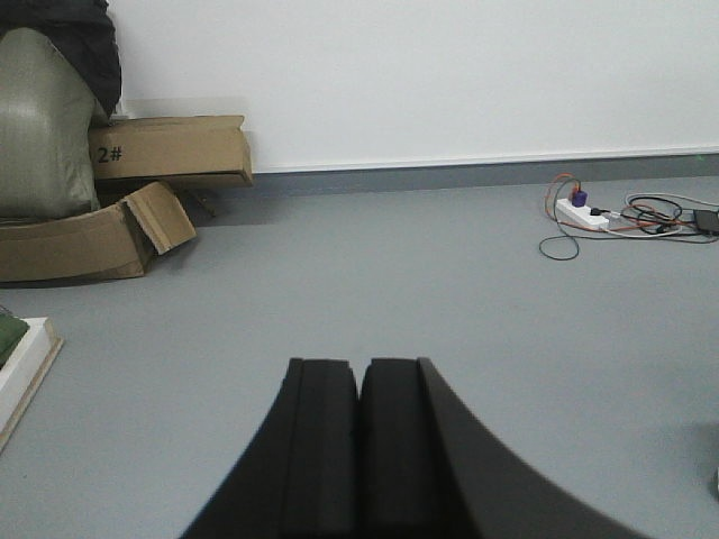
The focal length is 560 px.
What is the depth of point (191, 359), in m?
1.48
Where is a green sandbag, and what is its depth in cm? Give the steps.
Position in the image: (48, 106)
Edges: (49, 42), (49, 218)
Apparent span = 218 − 42 = 176 px
True span ≈ 55.2 cm
Depth = focal length × true span / apparent span = 560 × 55.2 / 176 = 175.6 cm
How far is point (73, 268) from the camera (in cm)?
173.8
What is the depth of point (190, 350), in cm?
151.2
